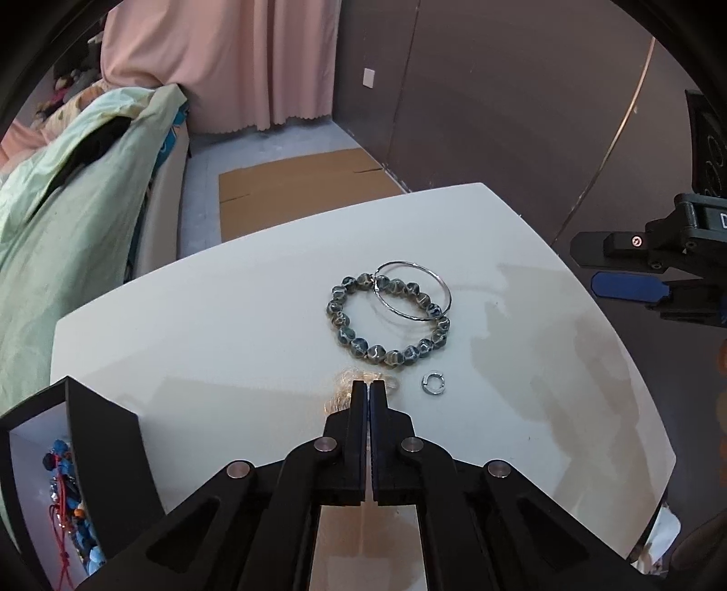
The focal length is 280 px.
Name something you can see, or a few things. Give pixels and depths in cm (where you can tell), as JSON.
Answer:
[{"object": "white counter", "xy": [227, 328], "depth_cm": 14.6}, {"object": "beaded bracelet", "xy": [386, 318]}, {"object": "small silver ring", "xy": [432, 384]}, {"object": "thin wire hoop", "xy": [411, 291]}, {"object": "black box", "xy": [91, 455]}]

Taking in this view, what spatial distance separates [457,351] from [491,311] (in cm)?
4.2

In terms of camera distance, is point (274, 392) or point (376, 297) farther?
point (376, 297)

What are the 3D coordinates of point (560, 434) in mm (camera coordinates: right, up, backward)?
(120, -72, -130)

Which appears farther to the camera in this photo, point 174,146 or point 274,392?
point 174,146

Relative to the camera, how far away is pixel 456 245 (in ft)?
0.655

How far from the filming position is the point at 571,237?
457 millimetres

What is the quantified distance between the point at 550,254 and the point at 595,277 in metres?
0.077

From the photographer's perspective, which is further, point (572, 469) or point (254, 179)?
point (254, 179)

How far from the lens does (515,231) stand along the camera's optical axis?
219mm

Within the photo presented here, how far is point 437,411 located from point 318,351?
70 mm

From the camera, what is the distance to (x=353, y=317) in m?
0.159

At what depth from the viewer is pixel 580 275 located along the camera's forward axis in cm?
46.3

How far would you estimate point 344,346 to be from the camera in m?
0.149

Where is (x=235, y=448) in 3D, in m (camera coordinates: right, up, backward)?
(-0.063, -0.064, -0.114)

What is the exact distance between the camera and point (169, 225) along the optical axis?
0.566 m

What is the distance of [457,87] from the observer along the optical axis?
1.792ft

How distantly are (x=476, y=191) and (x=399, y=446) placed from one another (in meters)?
0.256
